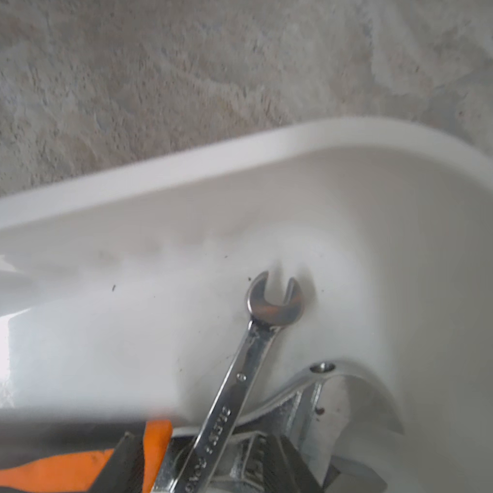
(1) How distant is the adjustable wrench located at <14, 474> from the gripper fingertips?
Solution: 6.5 cm
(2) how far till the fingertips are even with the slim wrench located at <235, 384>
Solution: 2.6 cm
